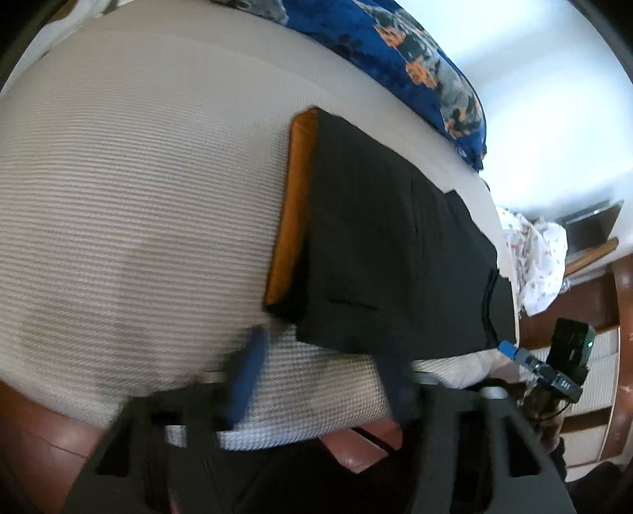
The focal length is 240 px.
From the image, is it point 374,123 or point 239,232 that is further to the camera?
point 374,123

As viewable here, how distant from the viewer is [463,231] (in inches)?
11.39

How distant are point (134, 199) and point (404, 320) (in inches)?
7.88

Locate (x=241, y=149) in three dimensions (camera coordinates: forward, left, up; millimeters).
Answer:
(149, 53, 82)

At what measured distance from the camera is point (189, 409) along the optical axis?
6.1 cm

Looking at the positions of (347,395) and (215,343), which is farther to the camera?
(347,395)

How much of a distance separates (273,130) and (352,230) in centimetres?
10.4

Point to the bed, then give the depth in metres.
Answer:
[131,190], 0.100 metres

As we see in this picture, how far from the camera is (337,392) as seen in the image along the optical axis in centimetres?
14.4

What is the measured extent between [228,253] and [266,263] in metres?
0.02

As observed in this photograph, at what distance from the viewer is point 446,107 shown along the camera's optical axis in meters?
0.39

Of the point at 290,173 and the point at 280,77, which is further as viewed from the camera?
the point at 280,77

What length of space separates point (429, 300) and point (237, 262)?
0.557ft

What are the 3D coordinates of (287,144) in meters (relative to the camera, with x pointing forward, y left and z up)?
(0.175, 0.024, 0.098)

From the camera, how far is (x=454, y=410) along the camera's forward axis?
61mm

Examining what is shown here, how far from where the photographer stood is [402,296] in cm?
18.0

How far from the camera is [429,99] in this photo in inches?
14.80

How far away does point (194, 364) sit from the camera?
10.3 cm
